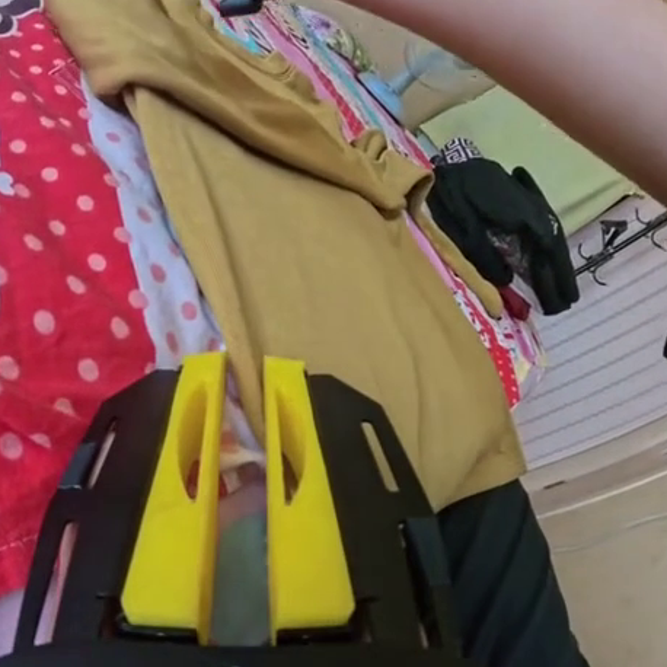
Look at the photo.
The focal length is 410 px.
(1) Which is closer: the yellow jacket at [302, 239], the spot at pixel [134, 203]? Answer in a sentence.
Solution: In the depth comparison of the yellow jacket at [302, 239] and the spot at pixel [134, 203], the closer one is the spot at pixel [134, 203].
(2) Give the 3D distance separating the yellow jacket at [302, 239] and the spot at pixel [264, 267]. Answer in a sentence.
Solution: distance from the yellow jacket at [302, 239] to the spot at pixel [264, 267] is roughly 7 centimetres
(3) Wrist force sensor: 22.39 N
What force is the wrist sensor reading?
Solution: 22.39 N
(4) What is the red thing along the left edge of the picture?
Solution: A red fabric with pale polka dots
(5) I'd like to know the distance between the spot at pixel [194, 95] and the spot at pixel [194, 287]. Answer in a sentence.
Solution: The direct distance between the spot at pixel [194, 95] and the spot at pixel [194, 287] works out to 16 centimetres.
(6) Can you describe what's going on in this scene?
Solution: A black gripper with two yellow jaws is pointed at a mustard-coloured, long-sleeved garment spread out on a bed or similar surface. Around it are a red polka-dot fabric, a pale polka-dot fabric and some dark clothing, and a person's arm reaches in at the top right.
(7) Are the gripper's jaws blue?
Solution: No, the gripper's jaws are yellow.
